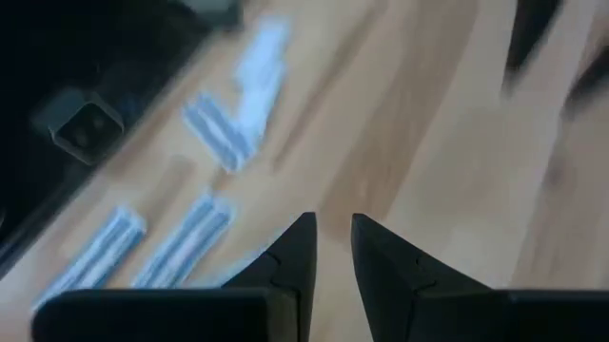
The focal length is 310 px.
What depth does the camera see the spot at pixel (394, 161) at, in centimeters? Roughly 23.9 centimeters
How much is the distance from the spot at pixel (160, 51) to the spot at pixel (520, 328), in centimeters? Roughly 35.4 centimeters
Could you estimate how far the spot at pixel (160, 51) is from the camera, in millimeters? Roughly 312 millimeters
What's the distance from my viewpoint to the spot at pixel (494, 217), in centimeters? Roughly 21.4 centimeters
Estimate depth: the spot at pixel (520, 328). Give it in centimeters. Roughly 3.6 centimeters
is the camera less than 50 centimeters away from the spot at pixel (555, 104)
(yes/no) Yes
